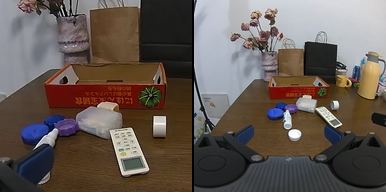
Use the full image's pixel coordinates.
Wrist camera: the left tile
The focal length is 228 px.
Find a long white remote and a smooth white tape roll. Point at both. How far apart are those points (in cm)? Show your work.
Long white remote: pixel (128, 151), depth ≈ 39.7 cm
Smooth white tape roll: pixel (159, 126), depth ≈ 44.5 cm
Gap in the image plane ≈ 7.2 cm
Depth gap = 44.5 - 39.7 = 4.8 cm
Straight-line distance = sqrt(gap in the image plane^2 + depth gap^2) = sqrt(7.2^2 + 4.8^2) = 8.7 cm
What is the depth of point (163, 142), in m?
0.449
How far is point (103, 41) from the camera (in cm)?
89.8
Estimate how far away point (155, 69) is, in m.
0.779
